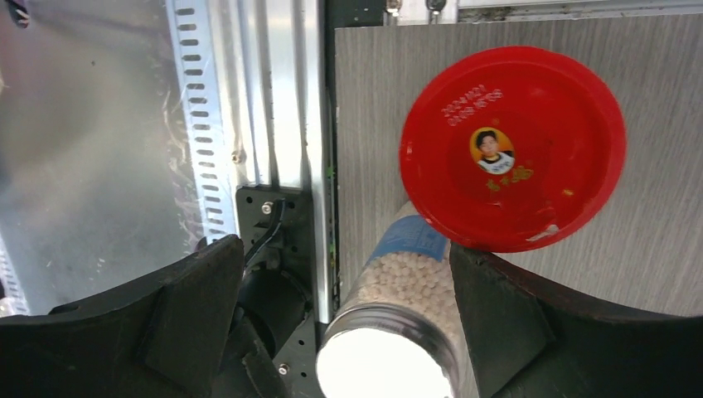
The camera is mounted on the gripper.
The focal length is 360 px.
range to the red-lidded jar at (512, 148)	0.11m
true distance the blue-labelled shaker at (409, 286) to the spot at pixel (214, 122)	0.22m
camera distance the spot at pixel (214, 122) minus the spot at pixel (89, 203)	-0.09m
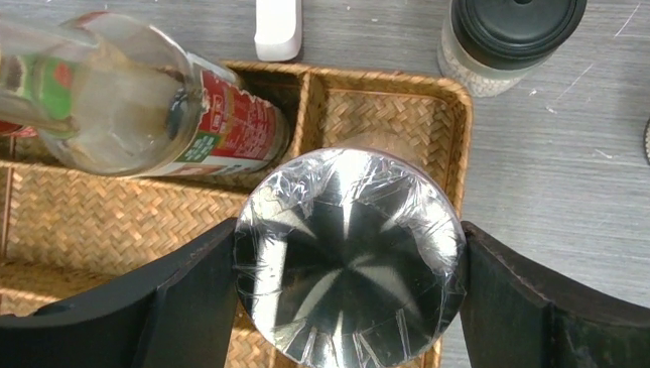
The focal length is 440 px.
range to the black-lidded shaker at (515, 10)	0.20m
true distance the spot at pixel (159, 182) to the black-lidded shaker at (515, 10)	0.25m
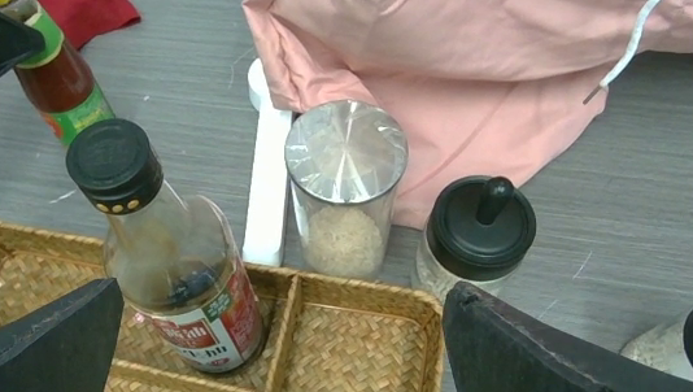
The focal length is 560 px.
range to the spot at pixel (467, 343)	0.13m
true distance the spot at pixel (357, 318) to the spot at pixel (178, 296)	0.19m
